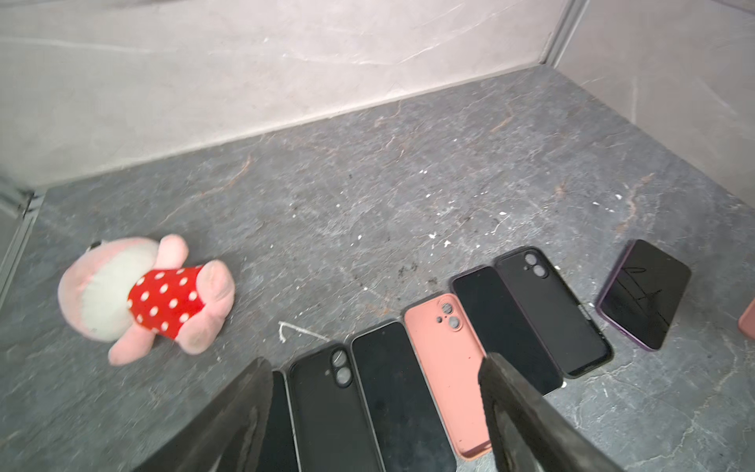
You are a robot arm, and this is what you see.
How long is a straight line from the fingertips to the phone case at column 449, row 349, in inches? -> 10.0 inches.
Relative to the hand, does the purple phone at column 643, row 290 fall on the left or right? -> Right.
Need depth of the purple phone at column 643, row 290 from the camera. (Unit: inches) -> 14.0 inches.
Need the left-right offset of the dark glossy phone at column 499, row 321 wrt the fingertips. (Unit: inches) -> Right: 6.1 inches.
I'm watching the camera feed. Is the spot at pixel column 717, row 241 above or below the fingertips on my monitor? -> Above.
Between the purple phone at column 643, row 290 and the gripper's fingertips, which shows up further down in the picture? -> The gripper's fingertips.
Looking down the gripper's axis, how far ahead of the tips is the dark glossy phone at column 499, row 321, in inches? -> 7.2 inches.
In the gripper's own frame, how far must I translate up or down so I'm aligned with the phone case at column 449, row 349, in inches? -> Down: 7.1 inches.
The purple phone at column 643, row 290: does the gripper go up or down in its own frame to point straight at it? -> Down.
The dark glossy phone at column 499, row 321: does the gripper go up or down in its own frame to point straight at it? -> Down.
